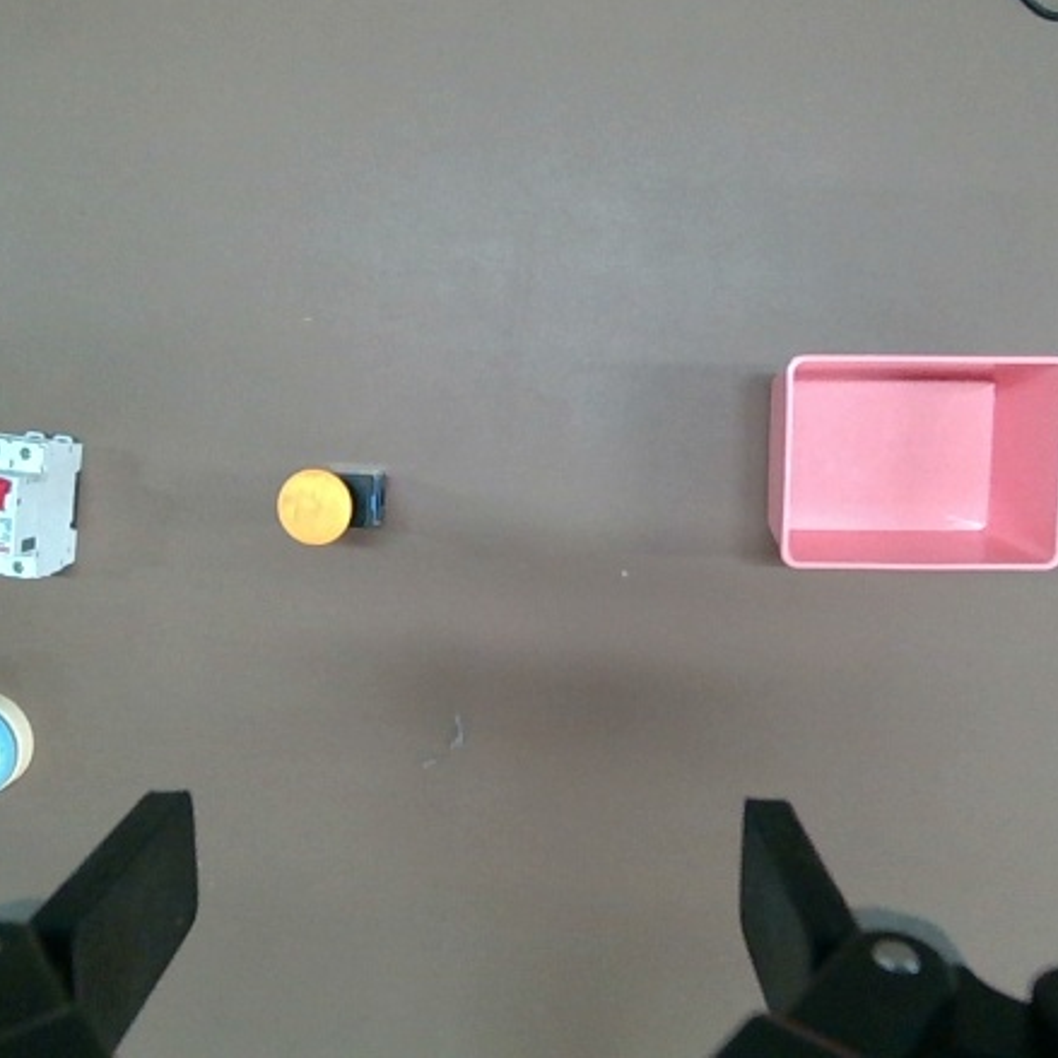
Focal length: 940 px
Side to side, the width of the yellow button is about 3.8 cm.
